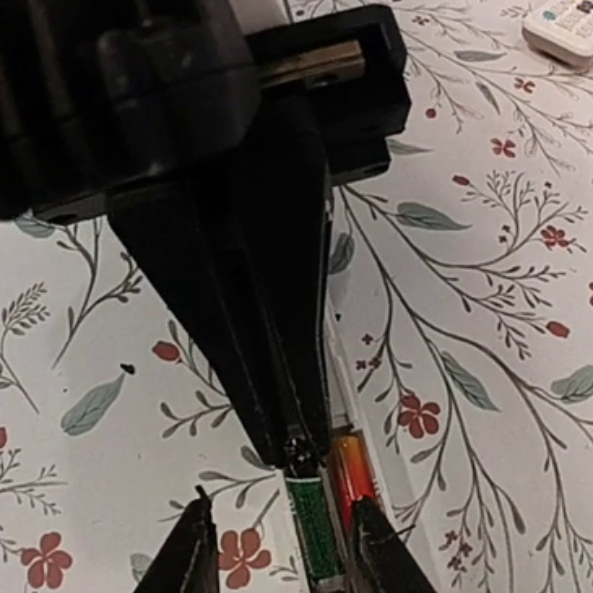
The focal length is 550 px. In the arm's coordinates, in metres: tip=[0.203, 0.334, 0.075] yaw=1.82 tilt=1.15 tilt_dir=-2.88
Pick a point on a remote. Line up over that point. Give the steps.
Remote: at (579, 23)
Spot straight below the gripper: (288, 561)
Error right in the picture ≈ 0.194 m
Error up in the picture ≈ 0.269 m
Picture right, in the arm's axes = (cos(yaw), sin(yaw)) = (cos(1.82), sin(1.82)) = (-0.247, 0.969)
Picture up, in the arm's axes = (-sin(yaw), cos(yaw)) = (-0.969, -0.247)
Move = error right * picture right + error up * picture up = 0.194 * (-0.247, 0.969) + 0.269 * (-0.969, -0.247) = (-0.309, 0.122) m
Goal = tip + move = (0.203, 0.334) + (-0.309, 0.122) = (-0.106, 0.456) m
Distance to move = sqrt((-0.309)^2 + 0.122^2) = 0.332 m
Lined up before the move (within 0.02 m)? 0.332 >= 0.02, so no
